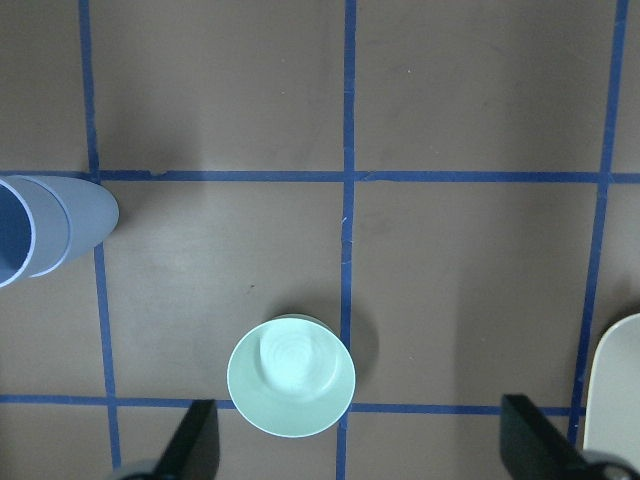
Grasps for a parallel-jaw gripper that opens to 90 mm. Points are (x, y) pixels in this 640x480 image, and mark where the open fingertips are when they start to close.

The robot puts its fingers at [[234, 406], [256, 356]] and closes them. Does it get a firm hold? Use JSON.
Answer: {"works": false, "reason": "slips"}

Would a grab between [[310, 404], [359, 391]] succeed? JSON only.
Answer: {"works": false, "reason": "slips"}

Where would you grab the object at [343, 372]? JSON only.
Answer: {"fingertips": [[327, 375], [362, 383]]}

